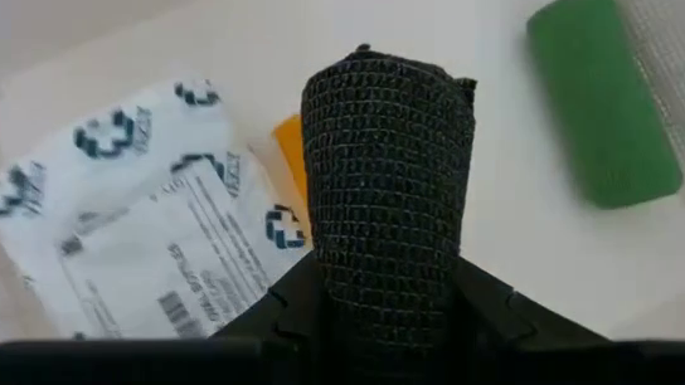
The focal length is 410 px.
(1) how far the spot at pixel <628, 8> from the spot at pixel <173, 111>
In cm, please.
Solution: 25.1
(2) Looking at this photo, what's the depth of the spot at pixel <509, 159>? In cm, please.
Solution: 22.5
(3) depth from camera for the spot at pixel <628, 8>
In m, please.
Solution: 0.227
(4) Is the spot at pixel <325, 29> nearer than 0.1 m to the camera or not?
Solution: no
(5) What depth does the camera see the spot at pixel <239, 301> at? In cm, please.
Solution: 17.5
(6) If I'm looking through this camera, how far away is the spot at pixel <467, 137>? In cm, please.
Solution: 8.5
